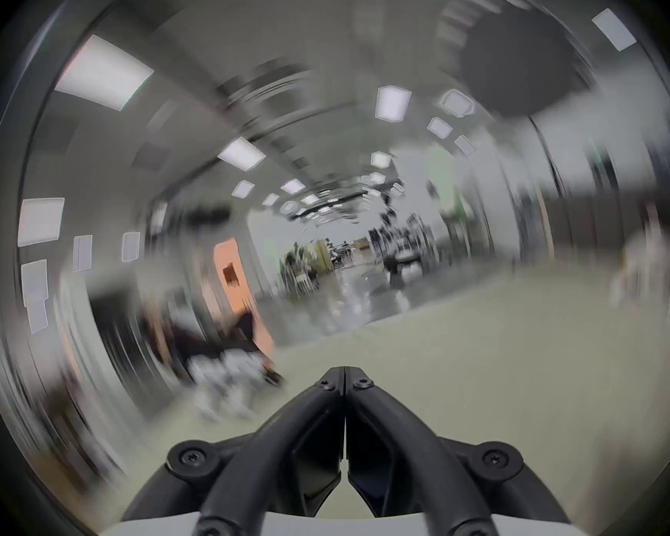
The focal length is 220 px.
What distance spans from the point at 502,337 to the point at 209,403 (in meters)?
0.978

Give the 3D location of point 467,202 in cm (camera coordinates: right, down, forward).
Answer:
(229.4, -116.1, 323.7)

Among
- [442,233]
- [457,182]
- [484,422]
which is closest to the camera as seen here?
[484,422]

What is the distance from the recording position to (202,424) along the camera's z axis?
59.4cm

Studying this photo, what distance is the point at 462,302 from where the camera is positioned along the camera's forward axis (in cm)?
74.6

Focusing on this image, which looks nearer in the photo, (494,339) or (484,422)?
(484,422)

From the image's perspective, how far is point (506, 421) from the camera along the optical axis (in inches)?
8.95

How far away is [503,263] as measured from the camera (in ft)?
6.672

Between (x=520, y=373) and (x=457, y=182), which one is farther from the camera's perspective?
(x=457, y=182)

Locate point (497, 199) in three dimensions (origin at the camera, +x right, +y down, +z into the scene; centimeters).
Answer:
(215.5, -93.7, 228.8)

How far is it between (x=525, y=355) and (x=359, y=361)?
497 mm

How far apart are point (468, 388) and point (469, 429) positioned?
110mm

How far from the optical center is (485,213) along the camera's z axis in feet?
9.197

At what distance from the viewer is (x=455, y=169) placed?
3222 mm

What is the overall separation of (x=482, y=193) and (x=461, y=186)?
710 mm

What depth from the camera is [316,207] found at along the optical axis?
5.483 metres

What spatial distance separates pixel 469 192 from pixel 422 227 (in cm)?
112.8

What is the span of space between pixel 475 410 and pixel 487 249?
10.730 ft

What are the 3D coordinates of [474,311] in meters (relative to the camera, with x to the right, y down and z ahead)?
(0.476, 0.147, 0.635)

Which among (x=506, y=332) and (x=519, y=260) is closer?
(x=506, y=332)

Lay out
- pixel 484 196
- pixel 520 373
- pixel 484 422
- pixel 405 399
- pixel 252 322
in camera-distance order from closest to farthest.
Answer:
pixel 484 422 → pixel 520 373 → pixel 405 399 → pixel 252 322 → pixel 484 196

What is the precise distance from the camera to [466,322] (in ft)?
1.982

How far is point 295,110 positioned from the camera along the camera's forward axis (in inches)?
118.57
